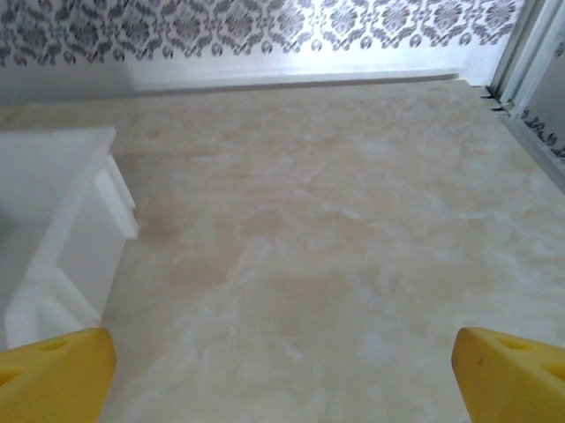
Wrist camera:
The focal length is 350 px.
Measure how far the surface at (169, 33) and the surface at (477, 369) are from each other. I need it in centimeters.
44.0 cm
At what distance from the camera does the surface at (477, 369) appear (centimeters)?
8.4 cm
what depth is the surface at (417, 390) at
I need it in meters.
0.190 m
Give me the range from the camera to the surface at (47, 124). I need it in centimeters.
39.2 cm
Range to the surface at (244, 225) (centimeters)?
27.8 cm
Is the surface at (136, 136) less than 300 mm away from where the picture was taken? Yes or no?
No
